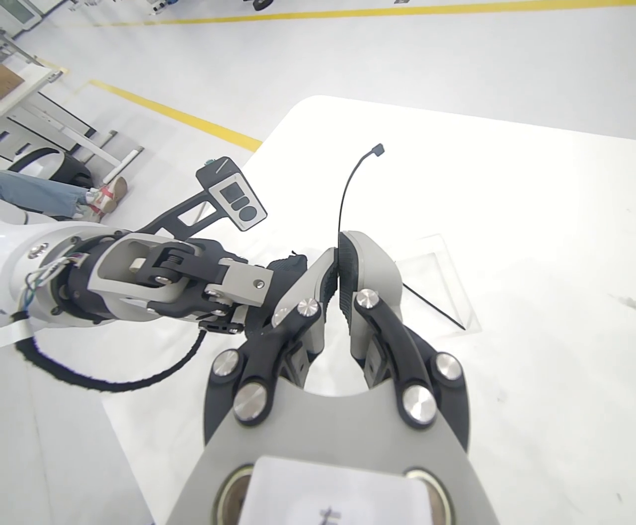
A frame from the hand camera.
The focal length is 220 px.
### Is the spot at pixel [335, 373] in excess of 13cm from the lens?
yep

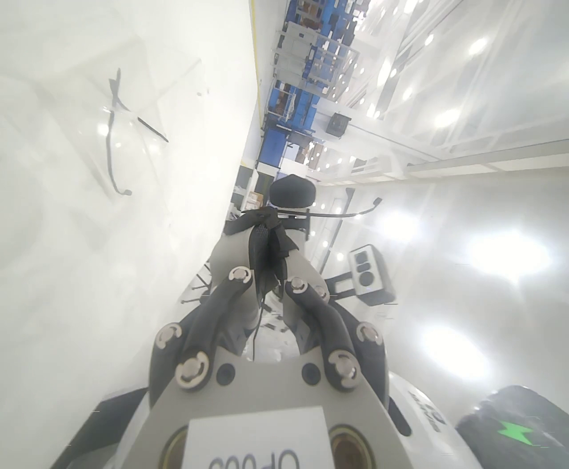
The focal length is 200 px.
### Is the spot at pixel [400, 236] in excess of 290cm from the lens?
yep

